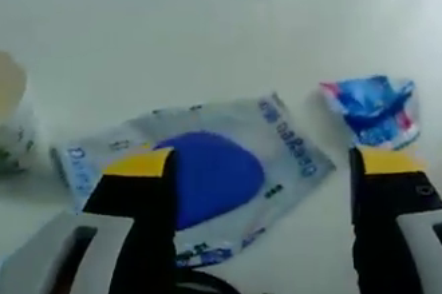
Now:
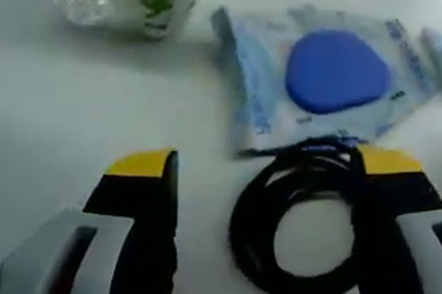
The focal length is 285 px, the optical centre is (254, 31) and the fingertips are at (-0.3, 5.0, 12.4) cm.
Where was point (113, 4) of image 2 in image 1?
out of view
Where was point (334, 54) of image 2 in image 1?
[186, 163]
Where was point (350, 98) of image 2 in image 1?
[211, 207]
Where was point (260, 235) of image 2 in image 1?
out of view
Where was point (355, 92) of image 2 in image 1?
[217, 200]
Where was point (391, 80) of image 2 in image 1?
[265, 175]
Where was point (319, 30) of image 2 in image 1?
[170, 137]
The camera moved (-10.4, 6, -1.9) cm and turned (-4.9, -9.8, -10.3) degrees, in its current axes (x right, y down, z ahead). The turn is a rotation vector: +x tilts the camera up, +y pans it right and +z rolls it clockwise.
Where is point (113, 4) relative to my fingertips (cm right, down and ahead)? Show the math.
Same point in image 1: out of view, so can't triangulate
Depth ≈ 20.7 cm
Right of the camera ≈ -11.3 cm
Down from the camera ≈ -2.1 cm
Offset = (right, down, depth) − fingertips = (-11.3, -2.1, 20.7) − (-0.3, 5.0, 12.4) = (-11.0, -7.1, 8.3) cm
Would closing now pinch that exact spot? no
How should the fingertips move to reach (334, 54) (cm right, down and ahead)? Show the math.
Same point in image 1: (186, 163)
Lens distortion: too large to triangulate
Depth ≈ 24.3 cm
Right of the camera ≈ 7.0 cm
Down from the camera ≈ 2.0 cm
Offset = (right, down, depth) − fingertips = (7.0, 2.0, 24.3) − (-0.3, 5.0, 12.4) = (7.3, -3.0, 11.9) cm
Would closing now pinch that exact spot? no
